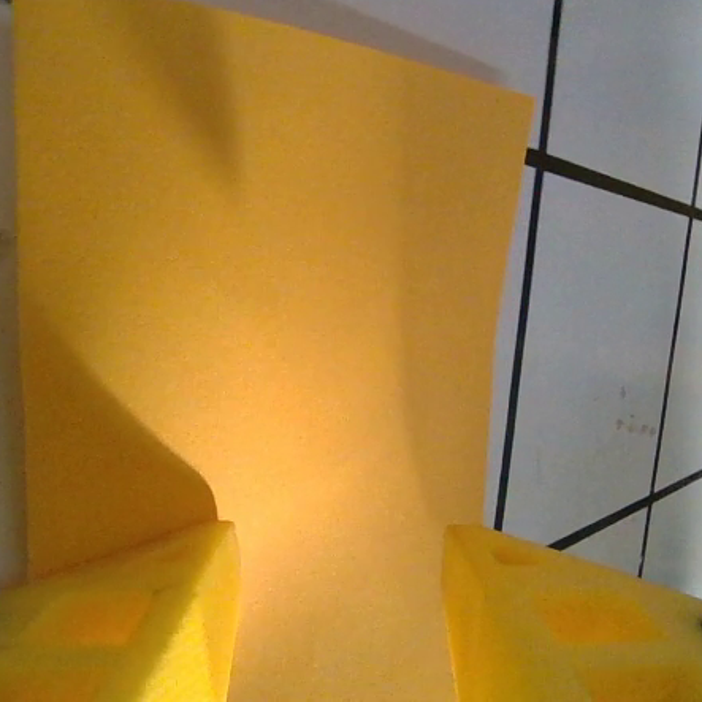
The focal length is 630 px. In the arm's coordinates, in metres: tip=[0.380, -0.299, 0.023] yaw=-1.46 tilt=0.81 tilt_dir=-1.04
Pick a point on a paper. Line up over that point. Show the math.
Paper: pixel (268, 259)
Where the gripper would land: (284, 525)
Error right in the image ≈ -0.002 m
Error up in the image ≈ 0.044 m
Image right, in the arm's axes = (cos(yaw), sin(yaw)) = (cos(-1.46), sin(-1.46)) = (0.111, -0.994)
Image up, in the arm's axes = (-sin(yaw), cos(yaw)) = (0.994, 0.111)
Move = error right * image right + error up * image up = -0.002 * (0.111, -0.994) + 0.044 * (0.994, 0.111) = (0.044, 0.007) m
Goal = tip + move = (0.380, -0.299) + (0.044, 0.007) = (0.424, -0.292) m
Distance to move = sqrt(0.044^2 + 0.007^2) = 0.045 m
Lined up before the move (within 0.02 m)? 0.045 >= 0.02, so no
